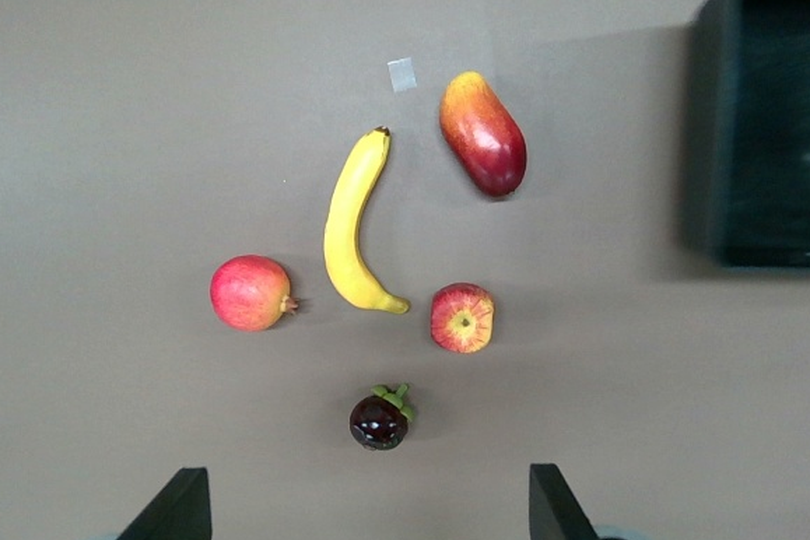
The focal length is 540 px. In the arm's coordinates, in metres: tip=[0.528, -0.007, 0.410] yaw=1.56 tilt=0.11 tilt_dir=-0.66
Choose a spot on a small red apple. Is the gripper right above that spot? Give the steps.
Small red apple: at (460, 305)
Spot straight below the gripper: (423, 264)
Error right in the picture ≈ 0.038 m
Error up in the picture ≈ -0.030 m
Picture right, in the arm's axes = (cos(yaw), sin(yaw)) = (cos(1.56), sin(1.56)) = (0.011, 1.000)
Picture up, in the arm's axes = (-sin(yaw), cos(yaw)) = (-1.000, 0.011)
Move = error right × picture right + error up × picture up = 0.038 × (0.011, 1.000) + (-0.030) × (-1.000, 0.011) = (0.030, 0.038) m
Goal = tip + move = (0.528, -0.007) + (0.030, 0.038) = (0.558, 0.031) m
Length of the move = √(0.030² + 0.038²) = 0.048 m
Lined up (within 0.02 m)? 0.048 ≥ 0.02, so no
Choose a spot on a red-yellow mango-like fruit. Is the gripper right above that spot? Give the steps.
Red-yellow mango-like fruit: at (481, 133)
Spot straight below the gripper: (423, 264)
Error right in the picture ≈ 0.058 m
Error up in the picture ≈ 0.129 m
Picture right, in the arm's axes = (cos(yaw), sin(yaw)) = (cos(1.56), sin(1.56)) = (0.011, 1.000)
Picture up, in the arm's axes = (-sin(yaw), cos(yaw)) = (-1.000, 0.011)
Move = error right × picture right + error up × picture up = 0.058 × (0.011, 1.000) + 0.129 × (-1.000, 0.011) = (-0.128, 0.059) m
Goal = tip + move = (0.528, -0.007) + (-0.128, 0.059) = (0.400, 0.052) m
Length of the move = √((-0.128)² + 0.059²) = 0.141 m
Lined up (within 0.02 m)? 0.141 ≥ 0.02, so no
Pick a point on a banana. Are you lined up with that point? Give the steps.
Banana: at (351, 274)
Spot straight below the gripper: (423, 264)
Error right in the picture ≈ -0.069 m
Error up in the picture ≈ -0.005 m
Picture right, in the arm's axes = (cos(yaw), sin(yaw)) = (cos(1.56), sin(1.56)) = (0.011, 1.000)
Picture up, in the arm's axes = (-sin(yaw), cos(yaw)) = (-1.000, 0.011)
Move = error right × picture right + error up × picture up = -0.069 × (0.011, 1.000) + (-0.005) × (-1.000, 0.011) = (0.004, -0.069) m
Goal = tip + move = (0.528, -0.007) + (0.004, -0.069) = (0.532, -0.076) m
Length of the move = √(0.004² + (-0.069)²) = 0.069 m
Lined up (within 0.02 m)? 0.069 ≥ 0.02, so no
